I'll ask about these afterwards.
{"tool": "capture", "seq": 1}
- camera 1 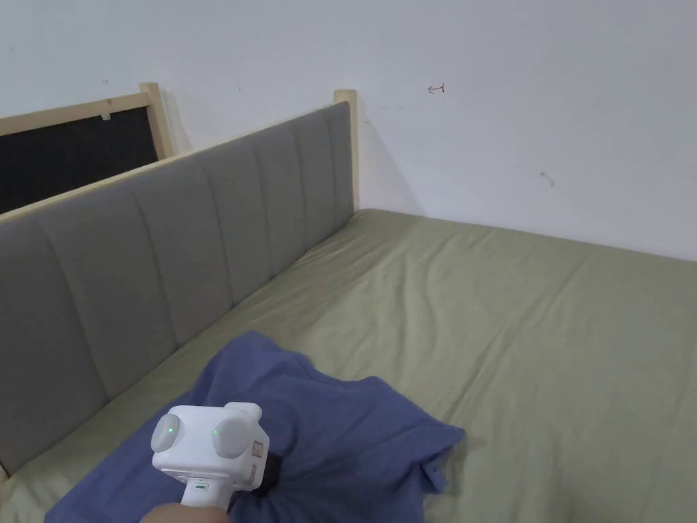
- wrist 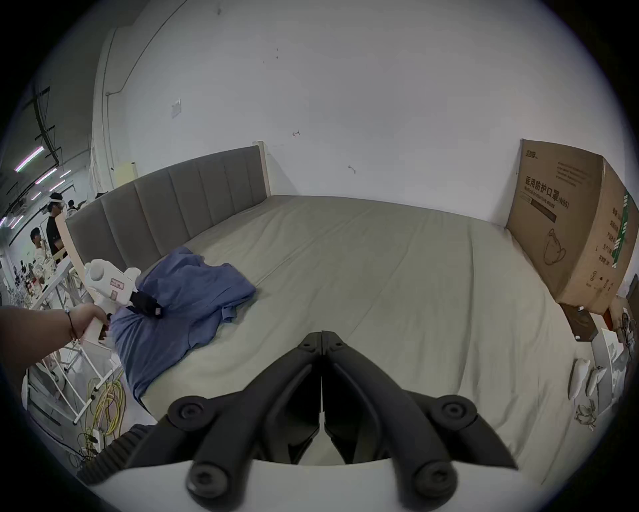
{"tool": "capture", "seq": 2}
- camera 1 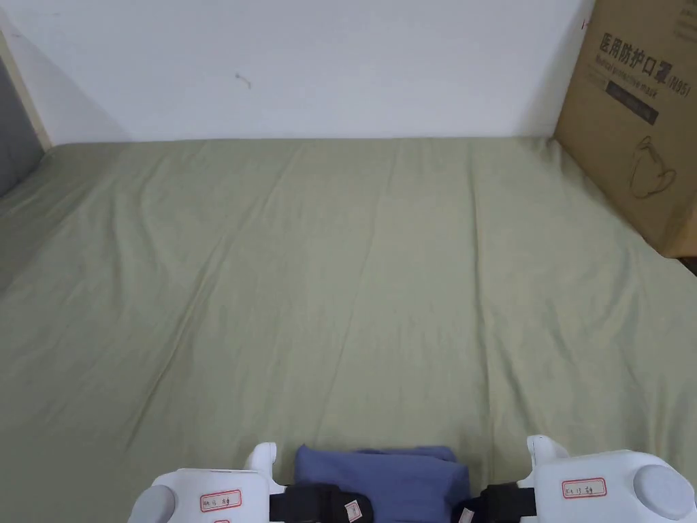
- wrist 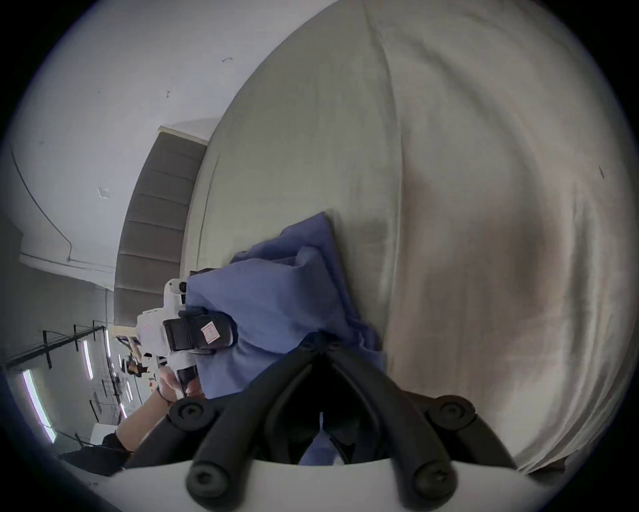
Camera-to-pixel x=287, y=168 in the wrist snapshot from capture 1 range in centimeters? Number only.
111.3
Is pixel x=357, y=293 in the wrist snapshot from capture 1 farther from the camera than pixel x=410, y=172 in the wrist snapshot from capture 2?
yes
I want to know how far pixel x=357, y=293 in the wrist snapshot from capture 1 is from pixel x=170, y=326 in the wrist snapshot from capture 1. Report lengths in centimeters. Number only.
46.2
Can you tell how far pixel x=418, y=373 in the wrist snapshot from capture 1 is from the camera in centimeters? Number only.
24.4
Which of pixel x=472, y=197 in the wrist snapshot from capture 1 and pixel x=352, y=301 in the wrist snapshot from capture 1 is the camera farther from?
pixel x=472, y=197 in the wrist snapshot from capture 1
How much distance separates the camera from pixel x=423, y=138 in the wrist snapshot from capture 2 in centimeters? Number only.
8.6
